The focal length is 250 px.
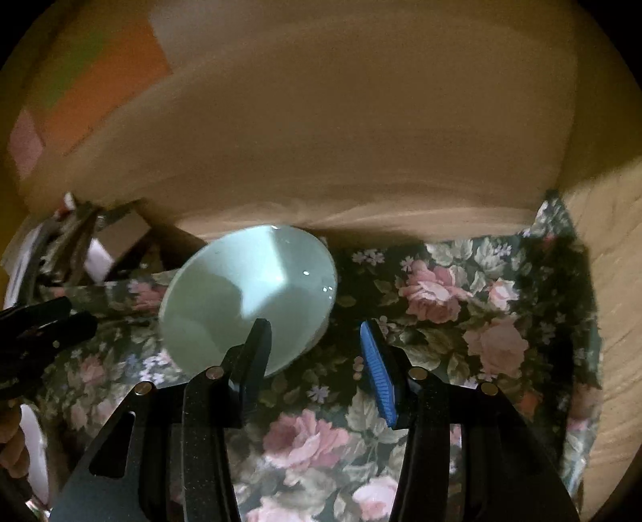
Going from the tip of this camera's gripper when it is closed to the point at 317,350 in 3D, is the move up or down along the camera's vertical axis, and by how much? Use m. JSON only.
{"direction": "down", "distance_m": 0.028}

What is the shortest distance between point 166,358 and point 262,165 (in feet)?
0.644

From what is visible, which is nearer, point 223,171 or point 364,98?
point 364,98

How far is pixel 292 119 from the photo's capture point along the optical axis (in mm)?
153

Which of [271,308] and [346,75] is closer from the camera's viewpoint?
[346,75]

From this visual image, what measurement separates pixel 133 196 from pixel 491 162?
35.1cm

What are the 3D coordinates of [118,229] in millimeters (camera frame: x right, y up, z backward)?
(-206, 38, -199)

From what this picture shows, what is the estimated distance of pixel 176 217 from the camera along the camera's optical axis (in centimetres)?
23.6

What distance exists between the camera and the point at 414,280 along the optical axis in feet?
0.688

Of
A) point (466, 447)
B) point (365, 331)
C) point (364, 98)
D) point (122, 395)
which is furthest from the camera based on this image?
point (122, 395)

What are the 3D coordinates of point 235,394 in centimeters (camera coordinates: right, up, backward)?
(-2.5, -4.0, -6.7)

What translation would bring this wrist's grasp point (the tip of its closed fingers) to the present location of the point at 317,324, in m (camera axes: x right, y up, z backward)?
(0.001, 0.002, -0.015)

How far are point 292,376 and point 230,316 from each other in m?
0.087

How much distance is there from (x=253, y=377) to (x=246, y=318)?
0.474 ft

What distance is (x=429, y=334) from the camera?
0.174 metres

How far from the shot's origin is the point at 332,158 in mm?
175

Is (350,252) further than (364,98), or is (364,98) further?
(350,252)

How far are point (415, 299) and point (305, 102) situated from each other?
0.176 meters

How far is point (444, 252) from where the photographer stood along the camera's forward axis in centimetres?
21.2

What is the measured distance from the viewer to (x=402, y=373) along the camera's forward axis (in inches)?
2.97

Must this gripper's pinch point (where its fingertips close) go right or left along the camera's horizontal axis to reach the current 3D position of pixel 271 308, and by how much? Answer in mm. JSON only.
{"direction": "left", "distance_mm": 40}

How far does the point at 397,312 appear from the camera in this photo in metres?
0.195

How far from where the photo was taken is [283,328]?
0.204 m

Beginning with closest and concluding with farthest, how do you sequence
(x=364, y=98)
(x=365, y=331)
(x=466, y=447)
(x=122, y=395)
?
(x=466, y=447)
(x=365, y=331)
(x=364, y=98)
(x=122, y=395)

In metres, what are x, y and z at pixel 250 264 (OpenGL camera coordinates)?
(-0.061, 0.001, -0.230)

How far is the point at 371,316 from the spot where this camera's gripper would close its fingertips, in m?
0.082

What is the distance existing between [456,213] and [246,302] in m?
0.213
